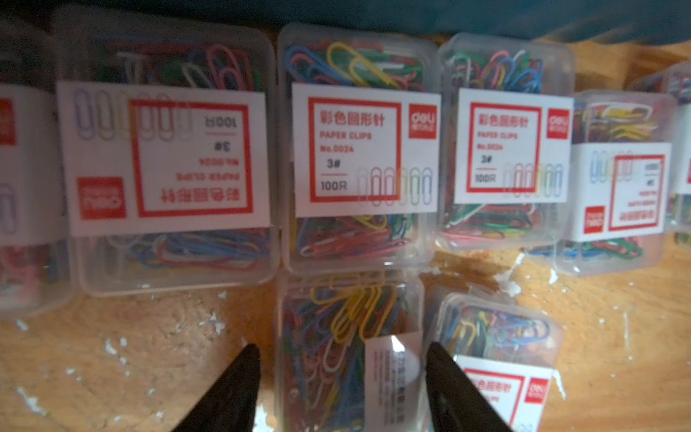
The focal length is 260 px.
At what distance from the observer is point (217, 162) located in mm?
69

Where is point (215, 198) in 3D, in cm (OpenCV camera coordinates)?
(-3.5, -0.5, 7.0)

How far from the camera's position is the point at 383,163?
79mm

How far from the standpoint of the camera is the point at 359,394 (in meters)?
0.09

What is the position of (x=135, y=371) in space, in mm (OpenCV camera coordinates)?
(-76, 52, 92)

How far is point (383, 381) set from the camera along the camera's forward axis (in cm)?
8.9

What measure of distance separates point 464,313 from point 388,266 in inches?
1.39

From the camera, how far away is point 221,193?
7.0 centimetres

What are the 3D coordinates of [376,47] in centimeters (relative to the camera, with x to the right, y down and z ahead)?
(1.0, -4.9, 7.9)

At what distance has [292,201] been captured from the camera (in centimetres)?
7.6

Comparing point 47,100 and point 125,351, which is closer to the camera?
point 47,100

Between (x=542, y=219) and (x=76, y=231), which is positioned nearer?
(x=76, y=231)

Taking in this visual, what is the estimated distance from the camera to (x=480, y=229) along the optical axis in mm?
91

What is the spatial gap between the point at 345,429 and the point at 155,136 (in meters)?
0.10

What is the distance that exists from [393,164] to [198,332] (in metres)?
0.09

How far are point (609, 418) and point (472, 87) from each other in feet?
0.65

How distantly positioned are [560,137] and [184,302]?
5.82 inches

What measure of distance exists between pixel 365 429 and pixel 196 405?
0.06 metres

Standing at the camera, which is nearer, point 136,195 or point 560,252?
point 136,195

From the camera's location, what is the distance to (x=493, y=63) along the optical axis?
3.43 inches

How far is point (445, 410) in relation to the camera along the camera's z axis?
0.08 metres
